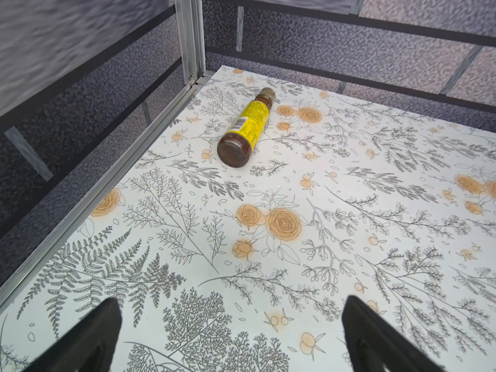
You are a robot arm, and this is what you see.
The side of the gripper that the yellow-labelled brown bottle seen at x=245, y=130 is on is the right.
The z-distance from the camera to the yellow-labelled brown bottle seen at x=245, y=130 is 0.288 m.
